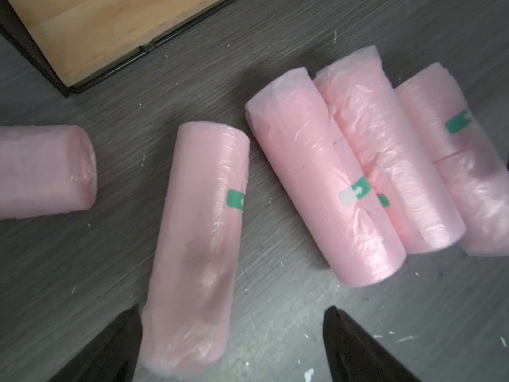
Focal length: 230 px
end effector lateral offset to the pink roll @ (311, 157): right: 52 mm
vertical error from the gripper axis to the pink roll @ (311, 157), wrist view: up: 44 mm
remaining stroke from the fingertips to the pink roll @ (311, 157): 76 mm
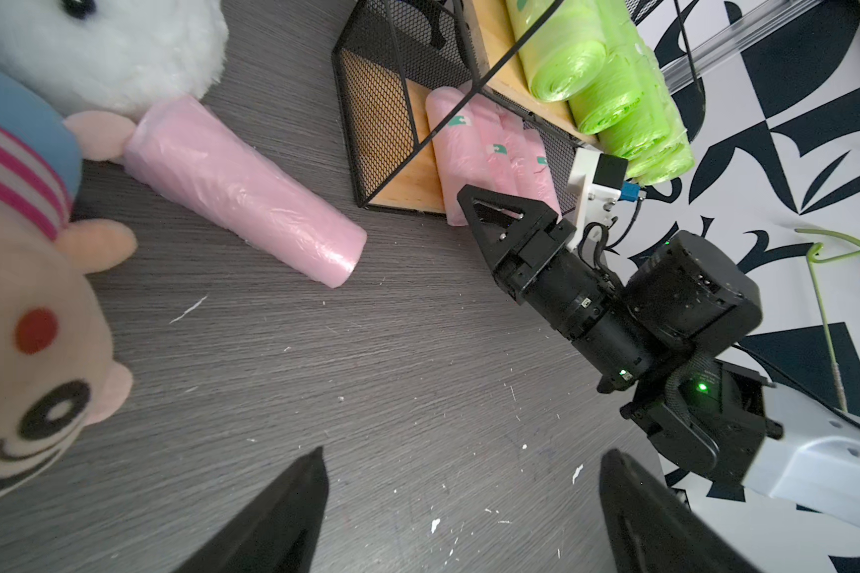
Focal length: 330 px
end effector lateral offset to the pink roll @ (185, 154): left: 151 mm
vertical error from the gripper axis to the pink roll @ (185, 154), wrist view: up: 66 mm
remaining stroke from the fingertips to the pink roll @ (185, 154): 134 mm
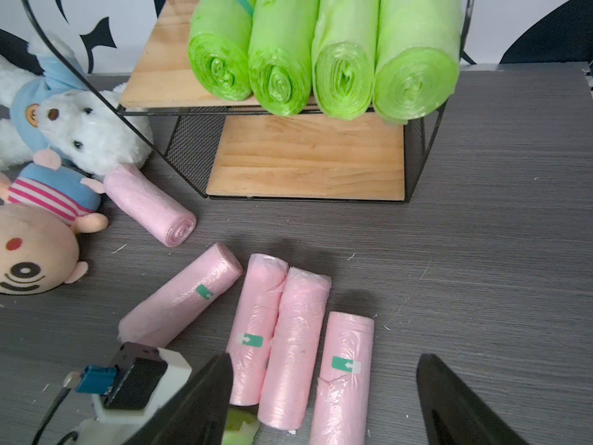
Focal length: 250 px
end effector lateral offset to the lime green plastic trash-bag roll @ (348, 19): right: 10 mm
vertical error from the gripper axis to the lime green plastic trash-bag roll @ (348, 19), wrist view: up: 122 mm
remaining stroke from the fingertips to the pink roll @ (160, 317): 141 mm
